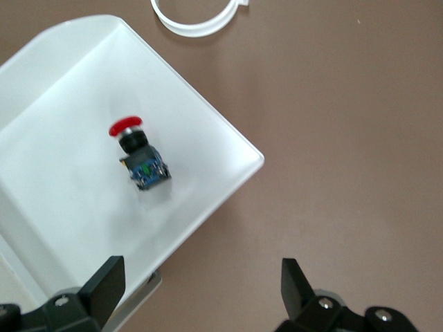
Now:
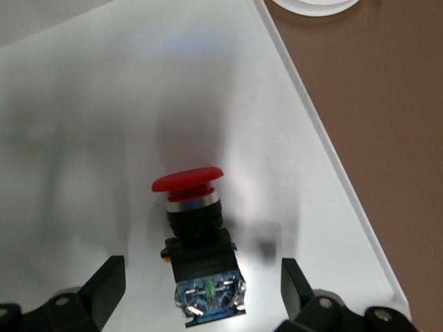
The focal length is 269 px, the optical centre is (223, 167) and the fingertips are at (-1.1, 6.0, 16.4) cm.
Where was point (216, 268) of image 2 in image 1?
[145, 158]
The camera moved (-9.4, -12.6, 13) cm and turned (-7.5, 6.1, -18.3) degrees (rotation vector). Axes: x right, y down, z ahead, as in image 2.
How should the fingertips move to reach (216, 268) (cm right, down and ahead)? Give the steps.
Match in image 1: (145, 158)
Lens distortion: small
Without the rotation = (145, 158) rotated by (7.5, -6.1, 18.3) degrees = (124, 92)
Parallax in y = 92 - 268 = -176 px
Pixels from centre = 92 - 167 = -75 px
Depth = (focal length * move down - pixels from centre * move ahead) / parallax = (269 * (-12.6) - (-75) * 13) / (-176) = (-3389.4 - (-975)) / (-176) = -2414.4 / (-176) = 13.7 cm
Right of the camera = (x - centre x) * depth / focal length = (216 - 223) * 13.7 / 269 = -0.4 cm
Down from the camera = (y - centre y) * depth / focal length = (268 - 167) * 13.7 / 269 = 5.1 cm
From the fingertips = (right, down, depth) - fingertips = (-0.4, 5.1, 13.7) - (-1.1, 6.0, 16.4) = (0.7, -0.9, -2.7) cm
Between the fingers? maybe
